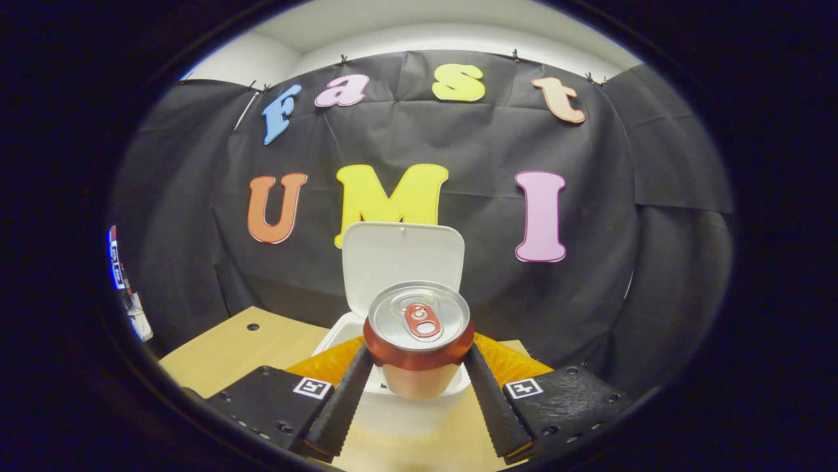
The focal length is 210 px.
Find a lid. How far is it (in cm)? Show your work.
Position in the image: (397, 253)
Endpoints: (343, 270), (461, 270)
Size in pixels = 461 - 343 = 118 px
Actual size: about 18.6 cm
Depth = focal length * actual size / size in pixels = 210 * 18.6 / 118 = 33.1 cm
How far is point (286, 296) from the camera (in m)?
0.661
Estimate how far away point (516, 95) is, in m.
0.501
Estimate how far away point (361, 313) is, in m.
0.342
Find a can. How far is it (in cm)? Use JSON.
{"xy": [417, 325], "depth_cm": 10.1}
